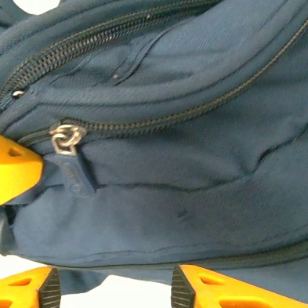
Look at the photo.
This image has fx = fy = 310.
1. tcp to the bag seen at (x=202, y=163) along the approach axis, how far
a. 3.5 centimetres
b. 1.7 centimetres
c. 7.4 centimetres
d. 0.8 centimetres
a.
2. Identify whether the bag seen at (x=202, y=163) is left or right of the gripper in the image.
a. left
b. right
b.
